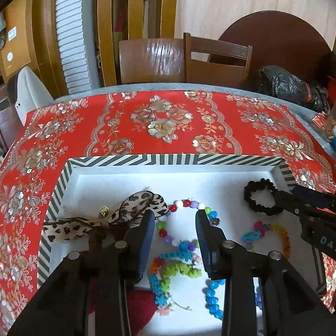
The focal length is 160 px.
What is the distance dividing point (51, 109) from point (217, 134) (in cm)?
46.2

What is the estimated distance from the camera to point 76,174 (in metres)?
0.210

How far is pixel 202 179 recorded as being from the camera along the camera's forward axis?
219mm

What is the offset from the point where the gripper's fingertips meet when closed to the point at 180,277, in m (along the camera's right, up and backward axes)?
(0.006, -0.076, -0.010)

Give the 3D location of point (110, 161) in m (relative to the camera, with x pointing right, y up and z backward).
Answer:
(-0.077, 0.009, -0.203)

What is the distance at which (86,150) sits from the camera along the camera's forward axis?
0.855ft

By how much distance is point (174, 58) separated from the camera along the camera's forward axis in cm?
70.0

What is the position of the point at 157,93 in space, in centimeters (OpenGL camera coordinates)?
(-2.9, 19.9, -39.1)

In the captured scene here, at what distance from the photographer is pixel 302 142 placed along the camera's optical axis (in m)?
0.305

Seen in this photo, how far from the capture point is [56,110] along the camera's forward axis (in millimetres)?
357

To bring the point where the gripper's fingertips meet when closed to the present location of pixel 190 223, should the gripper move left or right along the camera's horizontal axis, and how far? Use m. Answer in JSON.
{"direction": "right", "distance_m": 0.020}

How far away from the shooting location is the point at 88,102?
1.209 feet

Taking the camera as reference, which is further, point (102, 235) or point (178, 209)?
point (178, 209)

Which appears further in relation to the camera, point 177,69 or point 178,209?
point 177,69

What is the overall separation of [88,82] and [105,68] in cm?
14.8

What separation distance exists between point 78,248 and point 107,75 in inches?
38.59

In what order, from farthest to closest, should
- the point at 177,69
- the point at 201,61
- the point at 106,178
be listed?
the point at 177,69 > the point at 201,61 > the point at 106,178

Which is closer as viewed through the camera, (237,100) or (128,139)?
(128,139)

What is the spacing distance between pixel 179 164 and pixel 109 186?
101 mm

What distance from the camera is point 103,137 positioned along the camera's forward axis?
28.1 centimetres

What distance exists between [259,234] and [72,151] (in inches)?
13.01

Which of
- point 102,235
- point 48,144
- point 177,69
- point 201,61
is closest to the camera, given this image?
point 102,235

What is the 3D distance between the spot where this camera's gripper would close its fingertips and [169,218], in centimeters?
5.8

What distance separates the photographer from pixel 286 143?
0.963 feet

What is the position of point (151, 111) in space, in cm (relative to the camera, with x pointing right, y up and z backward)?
(-3.6, 12.8, -34.1)

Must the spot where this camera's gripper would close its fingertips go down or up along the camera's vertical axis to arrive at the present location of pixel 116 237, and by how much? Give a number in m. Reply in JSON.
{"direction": "down", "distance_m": 0.033}

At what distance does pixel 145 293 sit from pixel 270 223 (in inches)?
7.06
